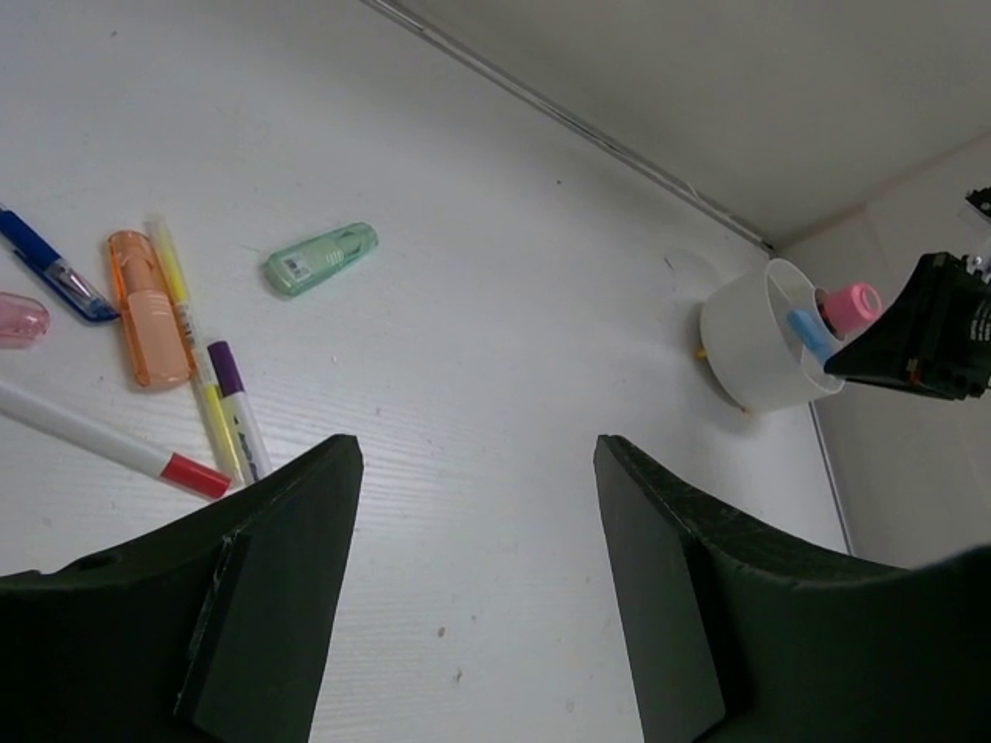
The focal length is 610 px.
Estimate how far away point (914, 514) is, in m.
0.723
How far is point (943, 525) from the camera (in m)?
0.697
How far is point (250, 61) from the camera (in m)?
0.407
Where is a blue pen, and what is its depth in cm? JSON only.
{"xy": [39, 256], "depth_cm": 28.2}
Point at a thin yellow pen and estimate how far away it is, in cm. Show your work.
Location: (205, 378)
Edges: (156, 216), (233, 477)
Size in the image = √((233 − 156)² + (477 − 216)²) = 272 px
Actual size ≈ 15.0 cm
Distance = focal length × actual size ÷ size in the image = 610 × 15.0 ÷ 272 = 33.6 cm
